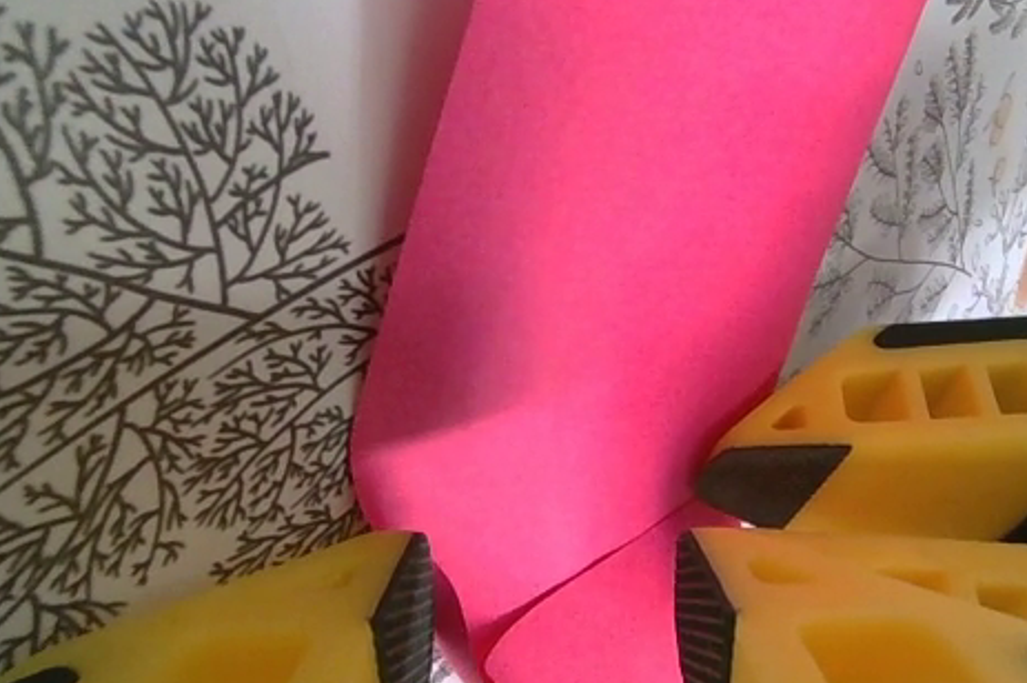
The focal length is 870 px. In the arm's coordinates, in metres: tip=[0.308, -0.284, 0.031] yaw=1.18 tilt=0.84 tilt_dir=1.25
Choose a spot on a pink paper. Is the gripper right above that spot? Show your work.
Pink paper: pixel (695, 12)
Where the gripper would land: (456, 505)
Offset right in the picture ~ 0.035 m
Offset up in the picture ~ 0.054 m
Picture right, in the arm's axes = (cos(yaw), sin(yaw)) = (cos(1.18), sin(1.18)) = (0.381, 0.925)
Picture up, in the arm's axes = (-sin(yaw), cos(yaw)) = (-0.925, 0.381)
Move = offset right * picture right + offset up * picture up = 0.035 * (0.381, 0.925) + 0.054 * (-0.925, 0.381) = (-0.037, 0.053) m
Target = tip + move = (0.308, -0.284) + (-0.037, 0.053) = (0.271, -0.231) m
Distance to move = sqrt((-0.037)**2 + 0.053**2) = 0.065 m
Lined up (within 0.02 m)? 0.065 >= 0.02, so no
